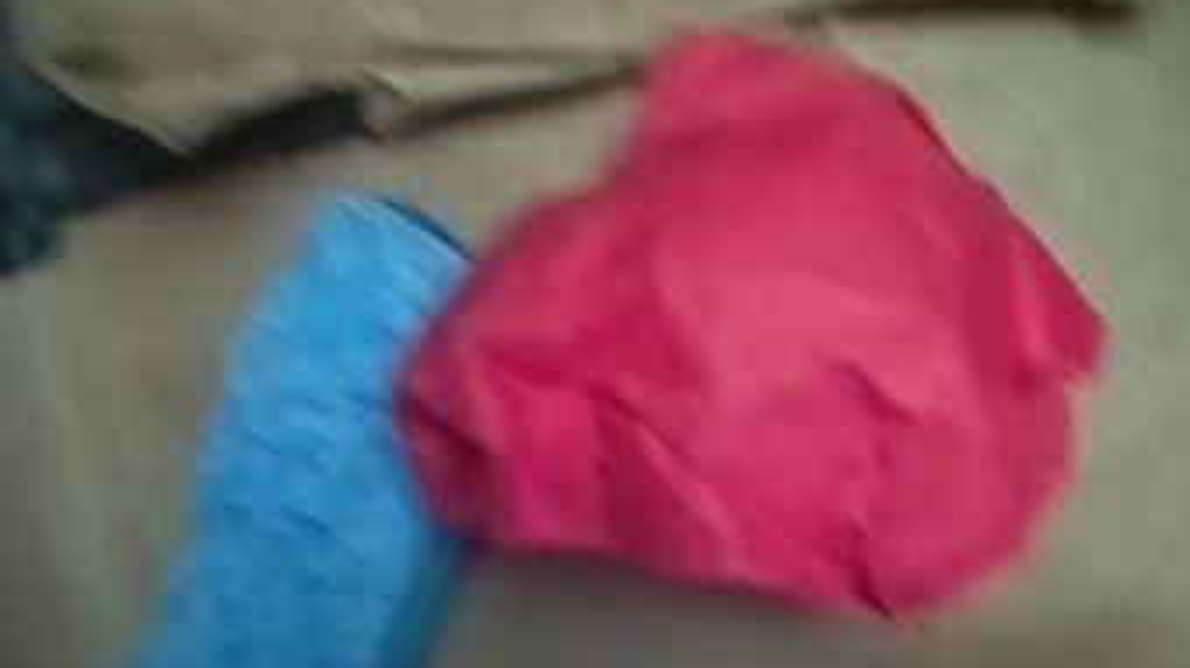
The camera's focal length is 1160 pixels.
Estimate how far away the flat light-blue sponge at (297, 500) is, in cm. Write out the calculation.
Physical span ≈ 2.9 cm
Edges: (198, 468), (460, 554)
Apparent span = √((460 − 198)² + (554 − 468)²) = 276 px
Depth = focal length × physical span / apparent span = 1160 × 2.9 / 276 = 12.2 cm
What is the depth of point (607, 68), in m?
0.131
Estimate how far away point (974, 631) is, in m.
0.138
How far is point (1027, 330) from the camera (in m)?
0.103
